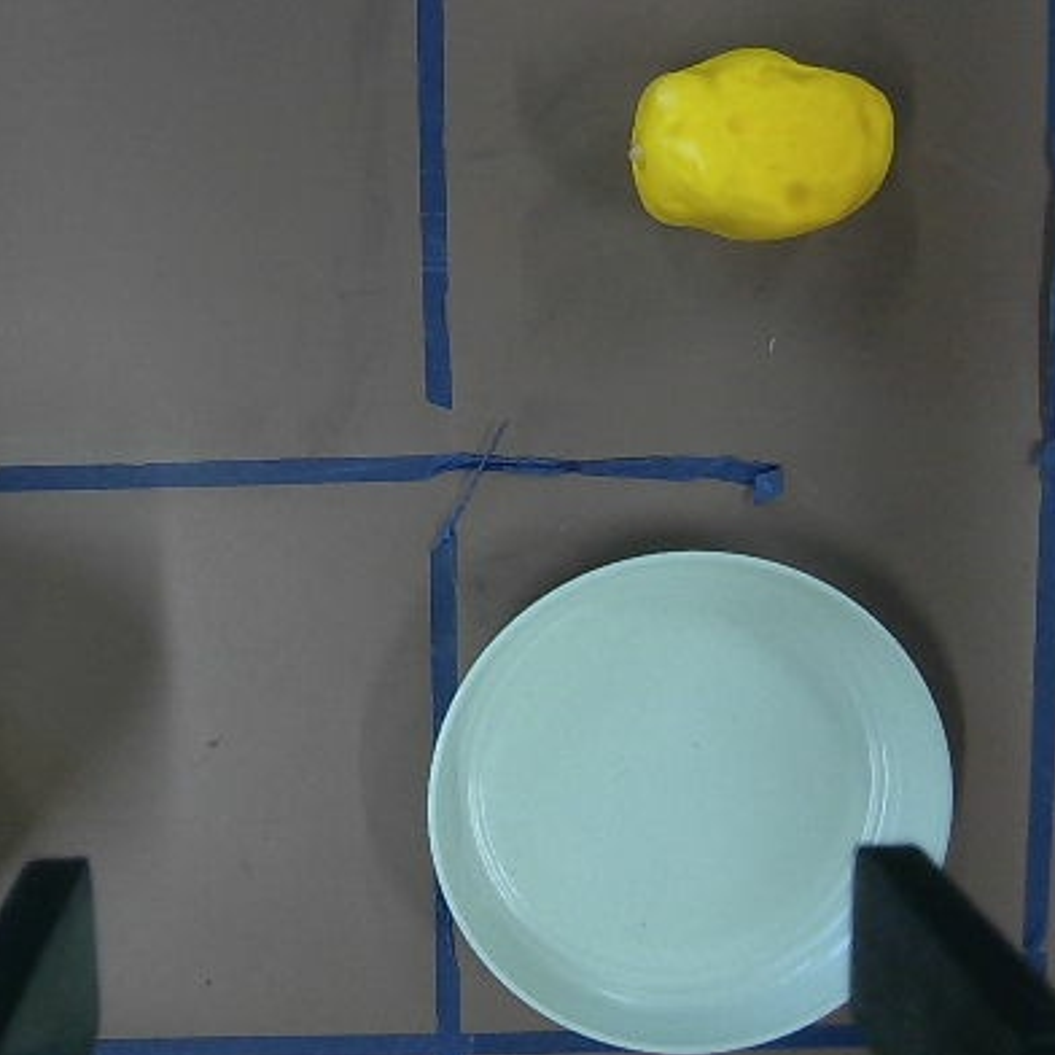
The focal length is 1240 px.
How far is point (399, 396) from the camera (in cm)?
48.4
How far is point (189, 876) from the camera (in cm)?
50.5
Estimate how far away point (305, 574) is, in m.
0.49
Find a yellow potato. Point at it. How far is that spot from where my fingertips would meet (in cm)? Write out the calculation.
Where the fingertips would meet: at (466, 887), depth ≈ 16.0 cm
Yellow potato: at (765, 146), depth ≈ 41.9 cm
Forward = object depth - fingertip depth = 41.9 - 16.0 = 25.9 cm
Right of the fingertips ≈ 11.8 cm
Down from the fingertips ≈ -15.2 cm
Distance = √(forward² + right² + down²) = √(25.9² + 11.8² + (-15.2)²) = 32.3 cm
